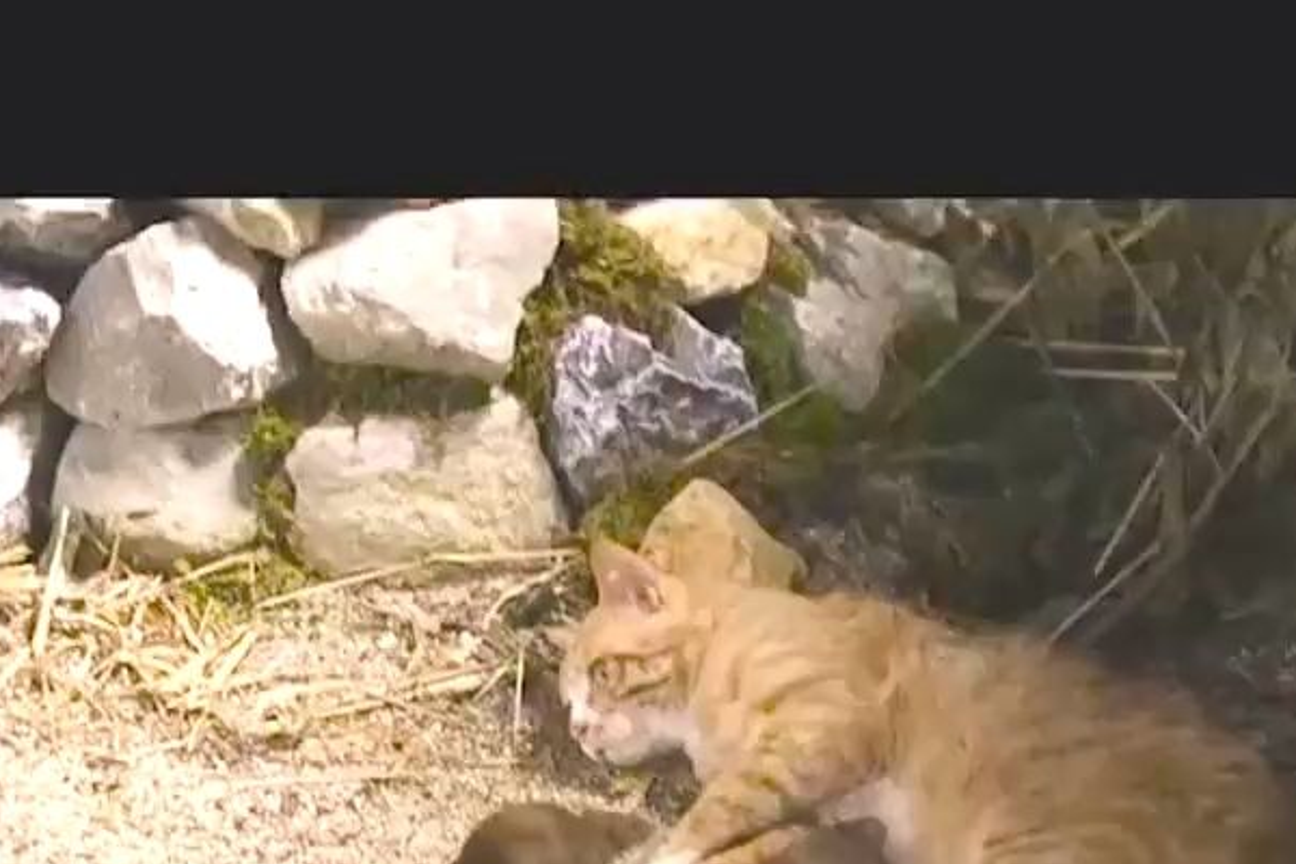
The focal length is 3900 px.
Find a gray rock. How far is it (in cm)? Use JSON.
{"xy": [426, 288], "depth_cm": 180.7}
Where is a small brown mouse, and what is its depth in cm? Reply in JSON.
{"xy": [515, 860], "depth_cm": 177.0}
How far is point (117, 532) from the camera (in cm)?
183.7
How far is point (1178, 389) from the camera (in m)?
1.775
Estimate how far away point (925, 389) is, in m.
1.778
